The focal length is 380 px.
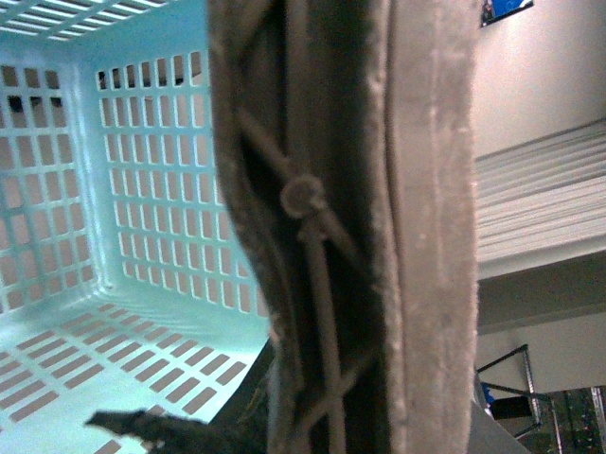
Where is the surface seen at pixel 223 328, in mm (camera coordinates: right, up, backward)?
(-62, -75, -296)

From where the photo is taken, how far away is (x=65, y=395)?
24.2 cm

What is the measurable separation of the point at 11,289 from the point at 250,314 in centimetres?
18.0

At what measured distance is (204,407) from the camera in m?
0.235

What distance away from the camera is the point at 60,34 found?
0.254 metres

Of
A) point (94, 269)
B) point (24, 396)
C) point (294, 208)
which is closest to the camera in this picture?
point (294, 208)

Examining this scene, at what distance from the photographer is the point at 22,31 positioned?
245 millimetres

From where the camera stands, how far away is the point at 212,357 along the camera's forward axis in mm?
272

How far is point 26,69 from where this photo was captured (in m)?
0.266

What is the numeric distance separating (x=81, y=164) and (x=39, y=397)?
175 mm

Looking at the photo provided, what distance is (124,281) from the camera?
34.3cm

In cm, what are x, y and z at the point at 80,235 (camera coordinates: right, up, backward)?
(-19.6, -0.3, -33.1)

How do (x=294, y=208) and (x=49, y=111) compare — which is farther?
(x=49, y=111)

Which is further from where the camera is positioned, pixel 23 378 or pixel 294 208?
pixel 23 378

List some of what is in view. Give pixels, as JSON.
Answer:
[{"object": "swing handle", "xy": [379, 228]}]

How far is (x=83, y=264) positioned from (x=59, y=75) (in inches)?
6.04

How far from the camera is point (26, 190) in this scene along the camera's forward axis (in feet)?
0.911

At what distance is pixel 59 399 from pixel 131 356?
0.049 meters
